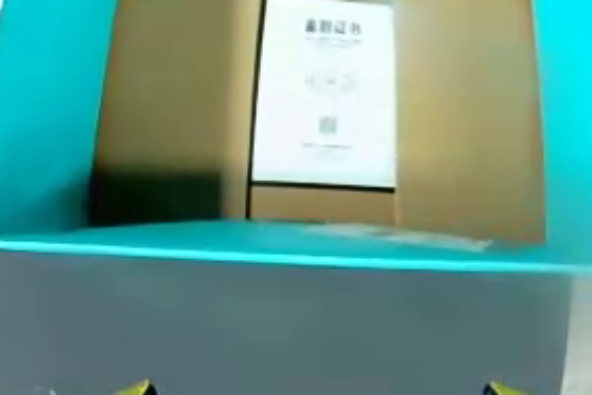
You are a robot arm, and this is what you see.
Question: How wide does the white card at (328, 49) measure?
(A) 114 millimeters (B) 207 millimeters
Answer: (A) 114 millimeters

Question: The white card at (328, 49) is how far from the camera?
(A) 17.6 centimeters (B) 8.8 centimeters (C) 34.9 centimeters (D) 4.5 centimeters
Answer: (C) 34.9 centimeters

